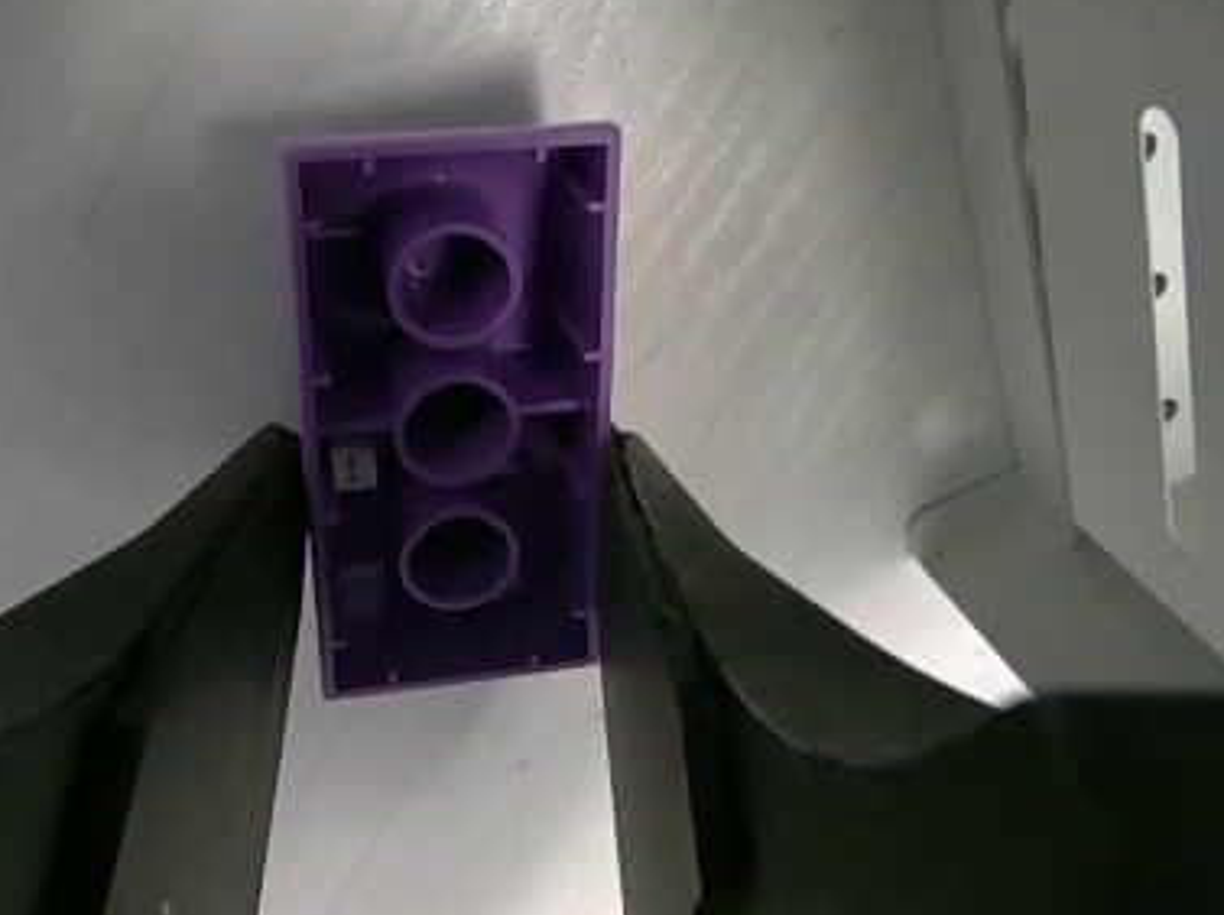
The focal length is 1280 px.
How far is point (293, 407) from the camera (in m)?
0.150
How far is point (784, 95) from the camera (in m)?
0.148
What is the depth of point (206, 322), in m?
0.143
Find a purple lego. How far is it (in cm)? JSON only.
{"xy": [452, 257], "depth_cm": 12.8}
